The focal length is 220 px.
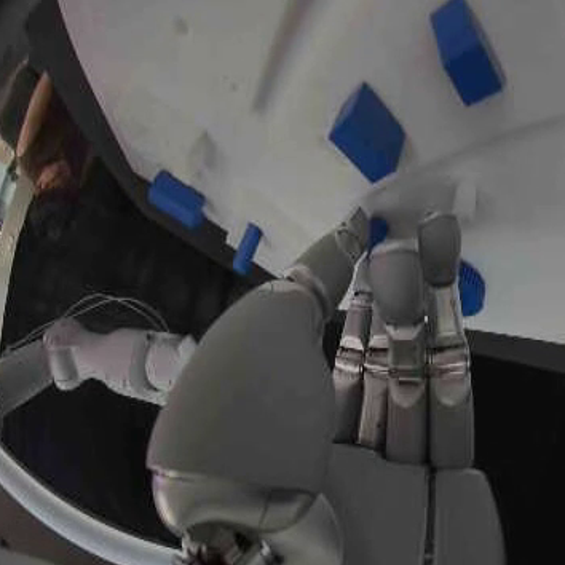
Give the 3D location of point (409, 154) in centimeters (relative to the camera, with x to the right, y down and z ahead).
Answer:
(4.5, -4.0, 6.7)

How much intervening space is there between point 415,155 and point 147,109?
6.58 inches

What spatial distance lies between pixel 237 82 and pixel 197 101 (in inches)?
1.39

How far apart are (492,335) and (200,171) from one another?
310 millimetres

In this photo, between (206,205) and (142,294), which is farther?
(142,294)

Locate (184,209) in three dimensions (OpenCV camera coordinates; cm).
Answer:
(-10.1, -6.1, 21.2)

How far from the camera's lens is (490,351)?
174 mm

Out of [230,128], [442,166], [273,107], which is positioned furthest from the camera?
[230,128]

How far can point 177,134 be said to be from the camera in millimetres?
138

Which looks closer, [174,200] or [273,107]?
[273,107]

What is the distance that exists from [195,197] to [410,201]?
20.0cm

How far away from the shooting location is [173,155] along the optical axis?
0.541 ft

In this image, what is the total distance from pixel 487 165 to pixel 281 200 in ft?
0.407

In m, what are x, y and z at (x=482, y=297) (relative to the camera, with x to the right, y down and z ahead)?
(0.123, 0.004, 0.097)

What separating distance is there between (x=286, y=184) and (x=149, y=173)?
20.7cm

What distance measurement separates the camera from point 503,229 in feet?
0.211

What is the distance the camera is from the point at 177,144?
14.8 centimetres

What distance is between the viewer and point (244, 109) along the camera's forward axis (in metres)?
0.095

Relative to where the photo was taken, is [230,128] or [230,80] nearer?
[230,80]

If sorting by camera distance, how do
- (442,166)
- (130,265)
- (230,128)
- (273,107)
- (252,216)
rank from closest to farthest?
(442,166), (273,107), (230,128), (252,216), (130,265)

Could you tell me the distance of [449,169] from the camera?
0.064 meters

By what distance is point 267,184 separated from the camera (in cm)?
14.4

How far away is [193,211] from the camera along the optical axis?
21.6 cm
